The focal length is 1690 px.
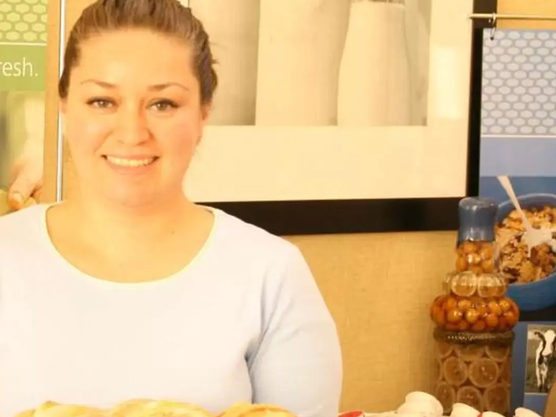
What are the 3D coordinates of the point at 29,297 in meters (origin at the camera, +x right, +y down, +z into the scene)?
(-0.22, 0.08, 1.50)

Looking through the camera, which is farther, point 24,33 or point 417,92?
point 417,92

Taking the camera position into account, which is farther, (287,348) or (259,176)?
(259,176)

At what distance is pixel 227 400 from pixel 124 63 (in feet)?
1.03

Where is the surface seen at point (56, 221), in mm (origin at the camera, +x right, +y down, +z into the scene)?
(-207, 13, 1572)

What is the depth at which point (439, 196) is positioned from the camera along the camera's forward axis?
103 inches

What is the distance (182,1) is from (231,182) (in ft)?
0.87

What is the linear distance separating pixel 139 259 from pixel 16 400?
0.17 m

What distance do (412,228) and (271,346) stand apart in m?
1.05

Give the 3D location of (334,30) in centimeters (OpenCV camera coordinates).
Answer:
(8, -26, 247)

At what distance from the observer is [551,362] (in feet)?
8.35

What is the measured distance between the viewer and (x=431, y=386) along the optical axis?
2.64 meters

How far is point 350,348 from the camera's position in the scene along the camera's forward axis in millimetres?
2545

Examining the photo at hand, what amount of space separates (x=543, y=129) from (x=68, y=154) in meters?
0.82

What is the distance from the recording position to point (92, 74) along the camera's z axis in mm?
1526

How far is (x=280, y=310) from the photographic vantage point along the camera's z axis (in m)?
1.55

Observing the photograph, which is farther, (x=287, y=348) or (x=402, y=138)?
(x=402, y=138)

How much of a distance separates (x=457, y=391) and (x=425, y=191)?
0.99 feet

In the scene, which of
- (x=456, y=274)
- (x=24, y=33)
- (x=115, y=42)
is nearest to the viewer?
(x=115, y=42)

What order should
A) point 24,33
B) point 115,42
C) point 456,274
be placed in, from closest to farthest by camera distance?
point 115,42 < point 24,33 < point 456,274

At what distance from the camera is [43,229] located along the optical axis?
1.55 metres

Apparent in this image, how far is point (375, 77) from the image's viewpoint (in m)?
2.51

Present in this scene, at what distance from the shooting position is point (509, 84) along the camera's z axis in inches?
104
